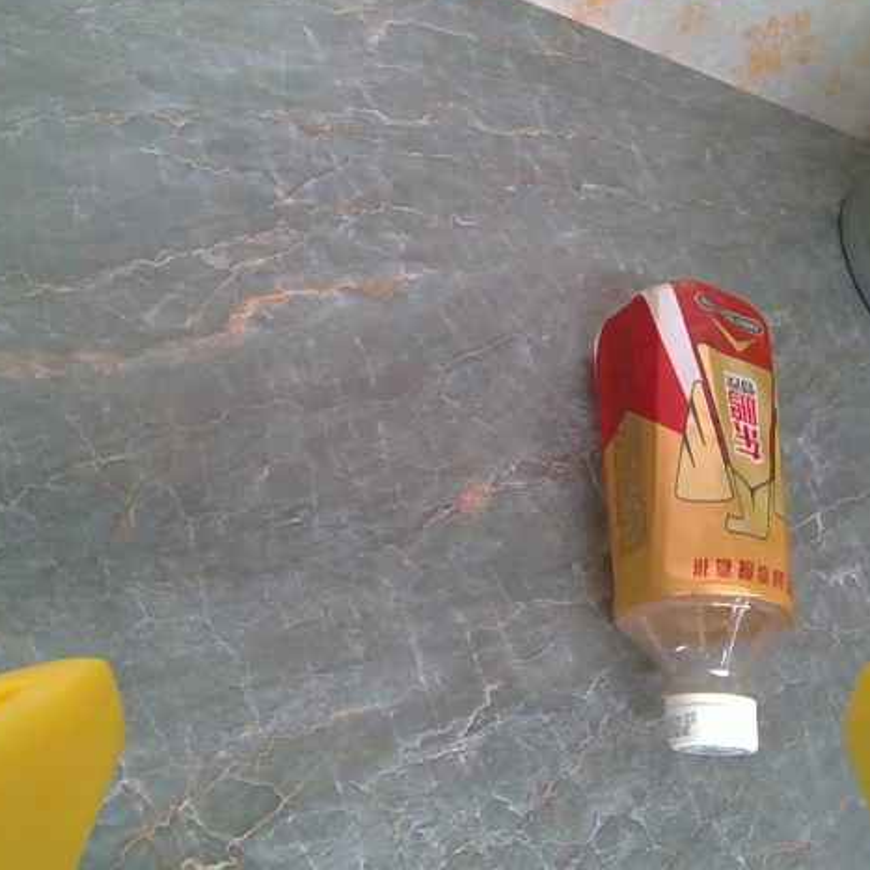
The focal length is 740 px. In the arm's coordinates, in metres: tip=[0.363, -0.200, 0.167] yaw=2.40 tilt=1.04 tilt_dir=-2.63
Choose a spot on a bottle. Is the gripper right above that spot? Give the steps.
Bottle: at (682, 356)
Spot straight below the gripper: (241, 771)
Error right in the image ≈ 0.136 m
Error up in the image ≈ 0.149 m
Image right, in the arm's axes = (cos(yaw), sin(yaw)) = (cos(2.40), sin(2.40)) = (-0.737, 0.675)
Image up, in the arm's axes = (-sin(yaw), cos(yaw)) = (-0.675, -0.737)
Move = error right * image right + error up * image up = 0.136 * (-0.737, 0.675) + 0.149 * (-0.675, -0.737) = (-0.201, -0.018) m
Goal = tip + move = (0.363, -0.200) + (-0.201, -0.018) = (0.162, -0.218) m
Distance to move = sqrt((-0.201)^2 + (-0.018)^2) = 0.202 m
Lined up (within 0.02 m)? 0.202 >= 0.02, so no
